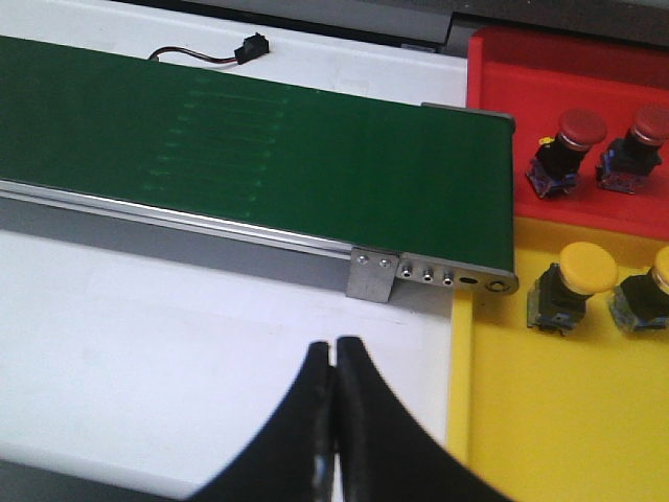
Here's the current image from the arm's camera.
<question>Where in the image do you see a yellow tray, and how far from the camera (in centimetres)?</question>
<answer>x=564, y=419, 35.5 cm</answer>
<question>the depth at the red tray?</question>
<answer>56.5 cm</answer>
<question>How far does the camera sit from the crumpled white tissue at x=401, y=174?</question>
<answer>no crumpled white tissue in view</answer>
